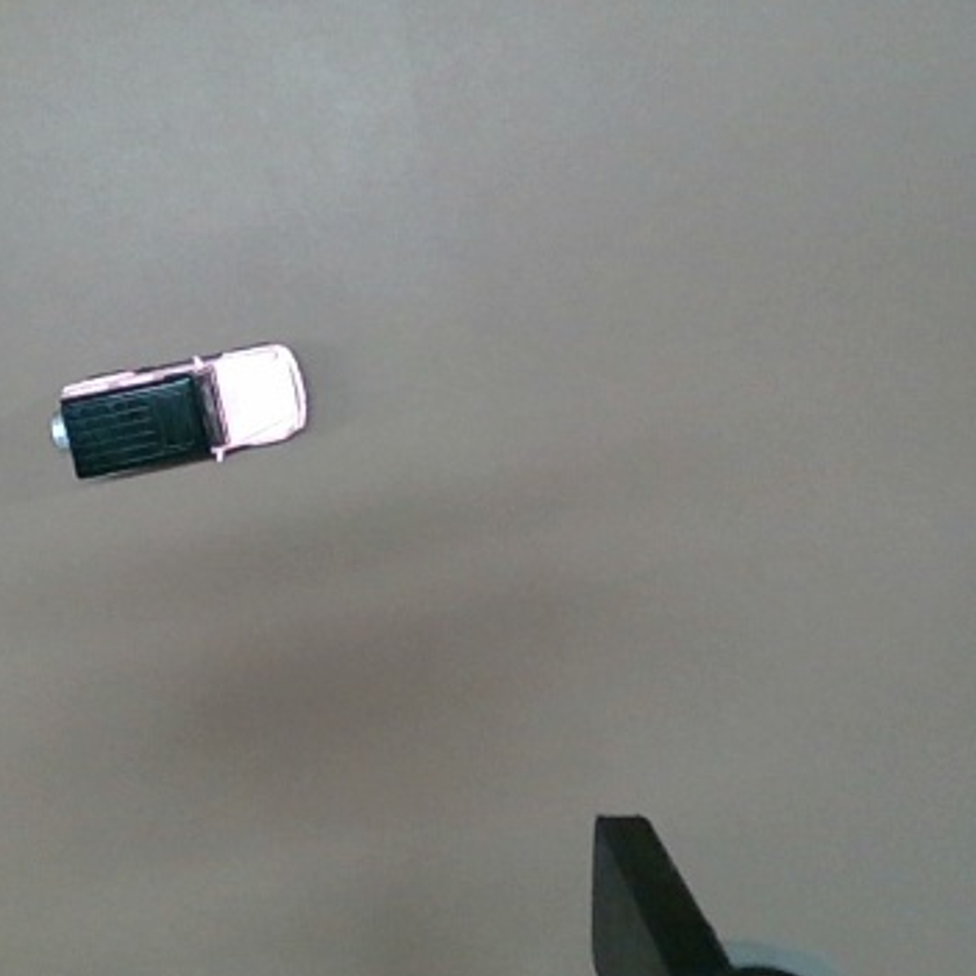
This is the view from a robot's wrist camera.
Input: I want to know how far the jeep @ (182,412) is from the camera. (Unit: cm) Answer in a sentence.
Output: The jeep @ (182,412) has a depth from the camera of 55.6 centimeters.
Input: Shift needed to aim at the jeep @ (182,412), excluding any forward motion? (Unit: cm) Answer in a sentence.
Output: In the plane normal to the approach direction, the tool must move to align with the jeep @ (182,412) by 7.6 centimeters left and 3.6 centimeters up.
